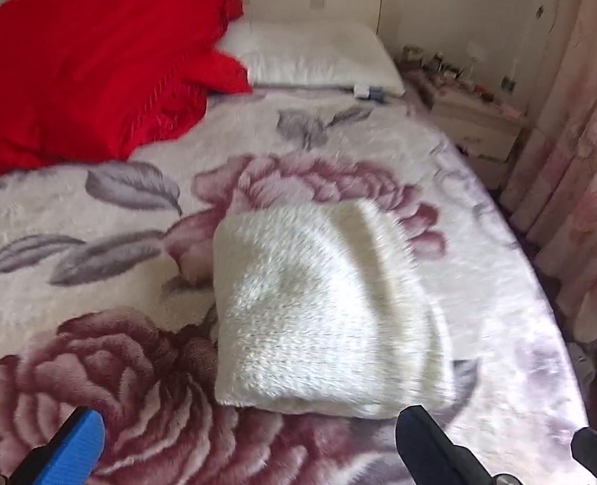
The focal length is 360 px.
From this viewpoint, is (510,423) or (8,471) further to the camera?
(510,423)

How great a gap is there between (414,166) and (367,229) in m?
0.402

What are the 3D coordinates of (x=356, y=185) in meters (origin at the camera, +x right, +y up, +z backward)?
(0.109, 0.109, -0.661)

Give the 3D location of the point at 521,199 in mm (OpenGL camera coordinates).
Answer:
(954, 223, -1303)

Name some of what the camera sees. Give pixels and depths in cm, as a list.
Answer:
- white pillow [315,54]: 94.8 cm
- red blanket [83,66]: 59.8 cm
- white fluffy knit garment [320,309]: 33.9 cm
- nightstand [477,112]: 114.2 cm

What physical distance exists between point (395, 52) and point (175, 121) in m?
0.937

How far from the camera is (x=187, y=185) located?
0.607 metres

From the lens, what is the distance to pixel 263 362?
11.80 inches

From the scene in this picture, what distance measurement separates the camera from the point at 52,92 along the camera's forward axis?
583 millimetres

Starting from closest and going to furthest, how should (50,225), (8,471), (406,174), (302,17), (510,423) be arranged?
(8,471)
(510,423)
(50,225)
(406,174)
(302,17)

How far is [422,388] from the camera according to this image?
337 mm

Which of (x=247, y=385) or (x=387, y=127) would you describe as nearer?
(x=247, y=385)

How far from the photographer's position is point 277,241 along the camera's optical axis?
39.2 centimetres

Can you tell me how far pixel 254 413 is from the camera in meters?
0.347

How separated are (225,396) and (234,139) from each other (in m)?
0.559

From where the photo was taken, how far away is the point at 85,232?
20.02 inches

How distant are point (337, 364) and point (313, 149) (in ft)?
1.684

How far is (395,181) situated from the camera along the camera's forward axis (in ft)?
2.265
